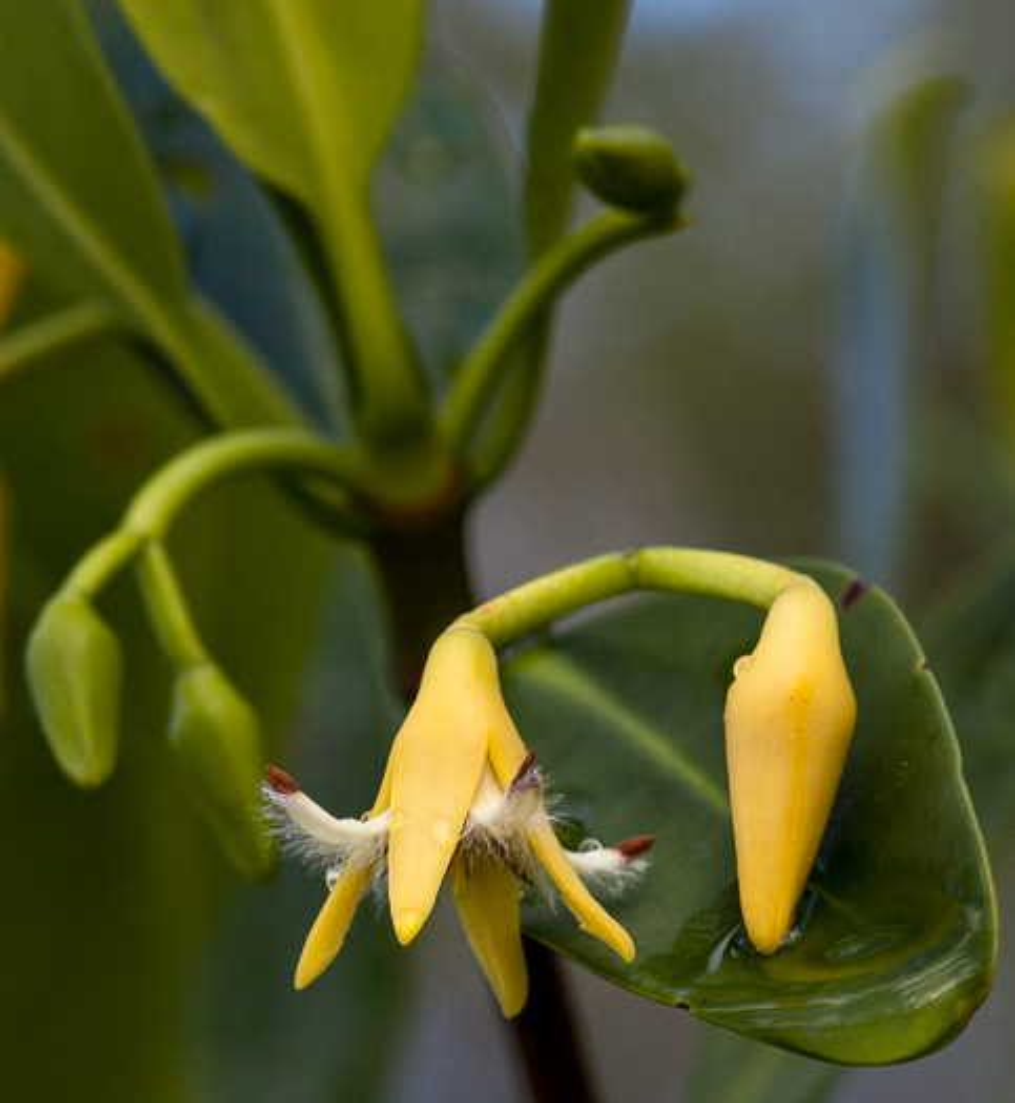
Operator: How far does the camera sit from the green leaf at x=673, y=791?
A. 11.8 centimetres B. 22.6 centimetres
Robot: A
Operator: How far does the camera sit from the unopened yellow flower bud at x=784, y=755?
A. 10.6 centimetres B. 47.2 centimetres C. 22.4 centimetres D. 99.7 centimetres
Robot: A
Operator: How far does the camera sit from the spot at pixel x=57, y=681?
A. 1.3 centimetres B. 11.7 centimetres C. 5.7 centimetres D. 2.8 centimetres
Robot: B
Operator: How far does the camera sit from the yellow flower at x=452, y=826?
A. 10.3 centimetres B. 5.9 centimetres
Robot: A
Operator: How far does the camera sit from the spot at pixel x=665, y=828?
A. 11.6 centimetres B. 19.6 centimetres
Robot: A
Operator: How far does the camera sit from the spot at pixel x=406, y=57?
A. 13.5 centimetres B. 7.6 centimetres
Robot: A
